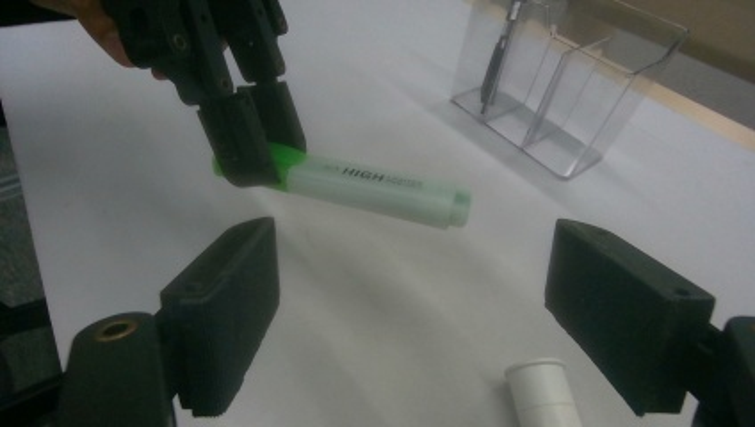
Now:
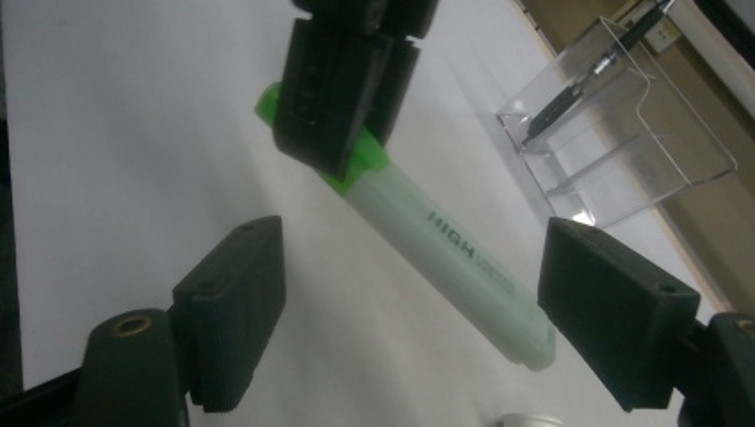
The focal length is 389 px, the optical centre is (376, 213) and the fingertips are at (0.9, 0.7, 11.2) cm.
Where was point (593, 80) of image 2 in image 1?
[514, 26]
